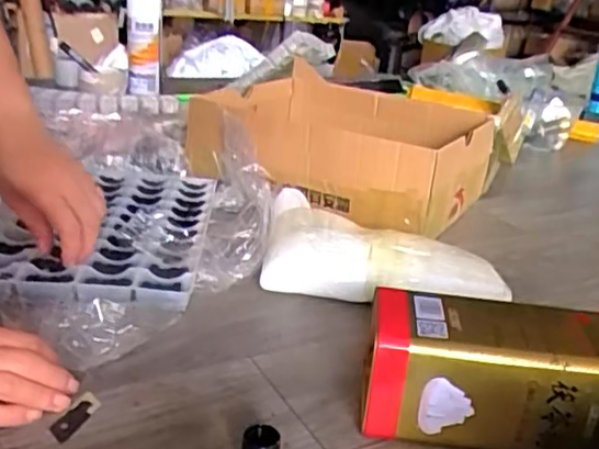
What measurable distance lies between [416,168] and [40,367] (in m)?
0.408

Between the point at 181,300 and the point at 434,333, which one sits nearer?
the point at 434,333

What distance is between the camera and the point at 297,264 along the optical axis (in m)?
0.587

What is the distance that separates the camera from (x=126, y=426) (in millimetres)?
427

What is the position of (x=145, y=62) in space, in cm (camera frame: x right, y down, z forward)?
(-29.5, -31.1, 129.8)

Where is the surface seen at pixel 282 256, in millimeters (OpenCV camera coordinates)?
(-15, 28, 588)

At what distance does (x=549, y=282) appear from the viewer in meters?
0.688

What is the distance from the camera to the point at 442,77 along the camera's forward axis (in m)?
1.381

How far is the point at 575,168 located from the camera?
111.5cm

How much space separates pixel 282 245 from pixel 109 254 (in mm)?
156

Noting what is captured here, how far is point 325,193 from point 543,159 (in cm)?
58.3

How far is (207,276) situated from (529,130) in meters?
0.763

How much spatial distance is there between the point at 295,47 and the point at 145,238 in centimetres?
48.0

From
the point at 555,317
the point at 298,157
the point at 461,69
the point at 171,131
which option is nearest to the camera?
the point at 555,317

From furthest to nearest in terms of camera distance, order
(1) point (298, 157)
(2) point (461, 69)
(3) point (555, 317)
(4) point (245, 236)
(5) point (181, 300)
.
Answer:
(2) point (461, 69) > (1) point (298, 157) > (4) point (245, 236) > (5) point (181, 300) > (3) point (555, 317)

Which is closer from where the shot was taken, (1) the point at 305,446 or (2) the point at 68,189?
(1) the point at 305,446

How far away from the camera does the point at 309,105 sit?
1.074m

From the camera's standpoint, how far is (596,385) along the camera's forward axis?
1.295ft

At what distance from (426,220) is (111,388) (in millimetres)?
372

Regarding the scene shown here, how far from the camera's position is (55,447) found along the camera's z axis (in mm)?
402

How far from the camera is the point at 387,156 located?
69.1 cm

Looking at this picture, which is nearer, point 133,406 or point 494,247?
point 133,406

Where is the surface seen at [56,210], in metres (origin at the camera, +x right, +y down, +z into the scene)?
(-0.200, -0.011, 0.556)
